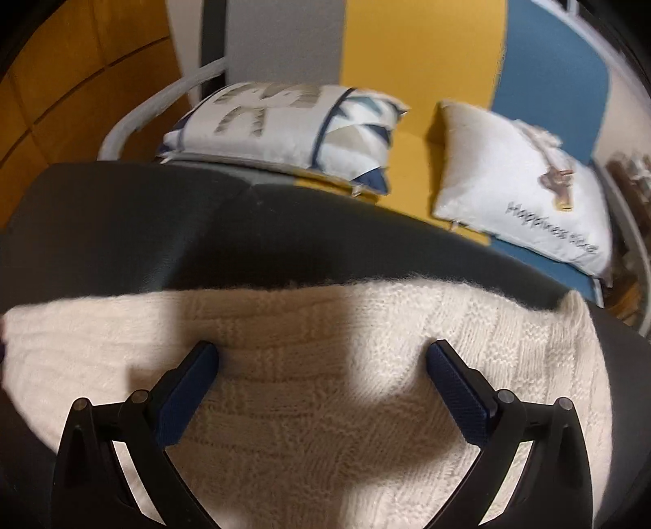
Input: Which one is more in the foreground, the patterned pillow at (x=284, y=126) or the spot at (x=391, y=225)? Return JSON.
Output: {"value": "spot at (x=391, y=225)"}
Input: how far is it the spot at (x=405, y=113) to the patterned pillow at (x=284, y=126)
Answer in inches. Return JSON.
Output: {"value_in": 12.6}
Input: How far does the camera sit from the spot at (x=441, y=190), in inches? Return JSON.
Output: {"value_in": 15.4}
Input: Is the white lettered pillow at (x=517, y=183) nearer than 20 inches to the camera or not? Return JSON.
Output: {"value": true}
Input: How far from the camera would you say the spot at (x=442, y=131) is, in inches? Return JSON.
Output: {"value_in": 19.3}
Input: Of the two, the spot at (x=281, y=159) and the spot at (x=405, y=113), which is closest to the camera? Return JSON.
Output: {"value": "spot at (x=281, y=159)"}
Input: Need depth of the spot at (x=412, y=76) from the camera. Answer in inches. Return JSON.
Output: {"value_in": 16.5}
